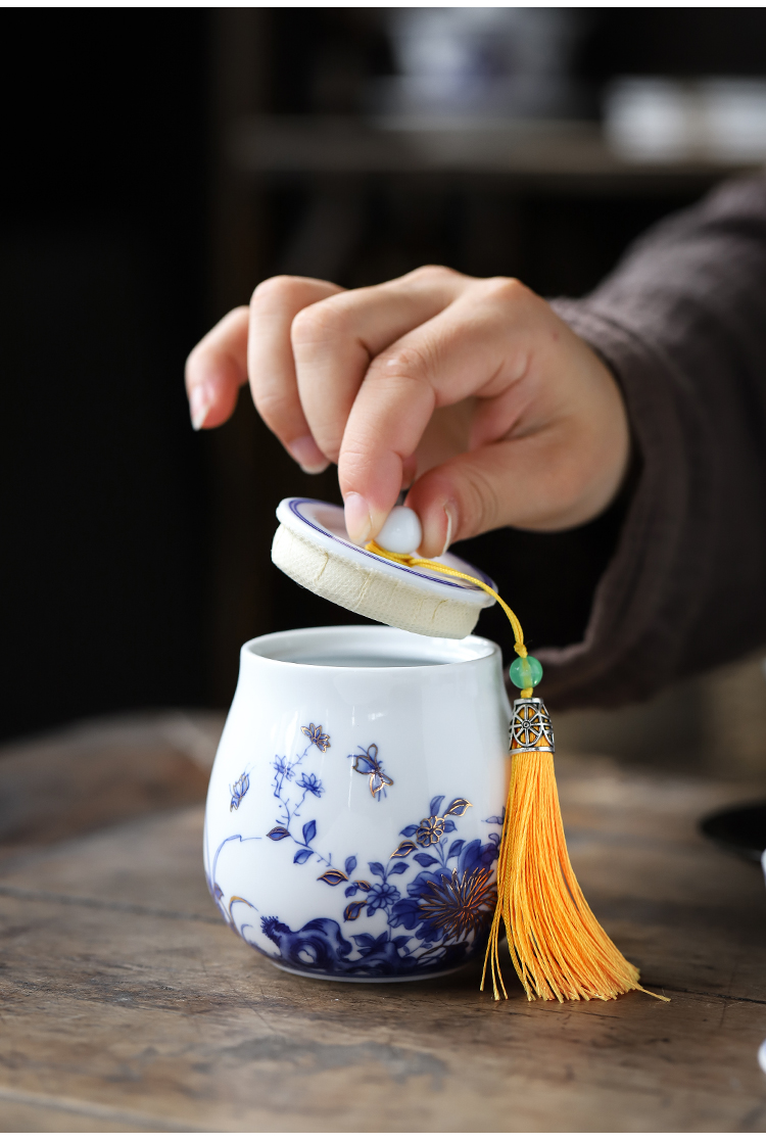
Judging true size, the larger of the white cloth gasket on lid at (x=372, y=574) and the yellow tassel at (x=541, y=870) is the yellow tassel.
